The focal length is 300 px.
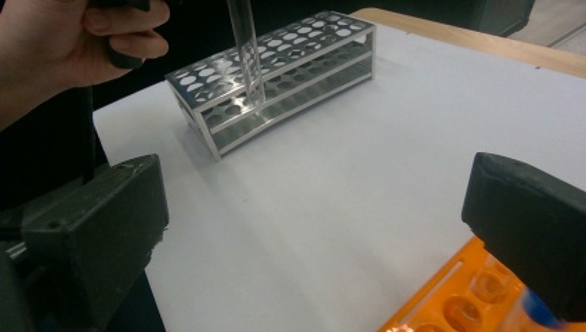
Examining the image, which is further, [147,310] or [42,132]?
[42,132]

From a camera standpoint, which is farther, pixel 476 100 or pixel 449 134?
pixel 476 100

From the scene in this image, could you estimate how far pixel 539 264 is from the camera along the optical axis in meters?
0.066

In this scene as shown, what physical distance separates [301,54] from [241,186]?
0.162 meters

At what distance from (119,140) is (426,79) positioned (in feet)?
1.370

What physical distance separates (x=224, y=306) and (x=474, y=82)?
0.378 m

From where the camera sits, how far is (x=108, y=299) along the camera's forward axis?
0.062 m

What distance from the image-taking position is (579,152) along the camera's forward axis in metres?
0.271

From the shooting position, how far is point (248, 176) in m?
0.318

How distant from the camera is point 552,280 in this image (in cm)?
6.4

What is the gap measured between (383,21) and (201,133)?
1.540 ft

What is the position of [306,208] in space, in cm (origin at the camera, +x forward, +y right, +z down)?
(27.6, 1.3, 3.9)

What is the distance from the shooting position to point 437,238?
0.770 feet

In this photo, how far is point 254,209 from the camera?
28.4 centimetres

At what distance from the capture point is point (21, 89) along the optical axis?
0.795ft

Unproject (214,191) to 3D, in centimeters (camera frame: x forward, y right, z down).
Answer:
(30.9, -8.0, 2.6)

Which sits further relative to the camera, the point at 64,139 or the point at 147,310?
the point at 64,139
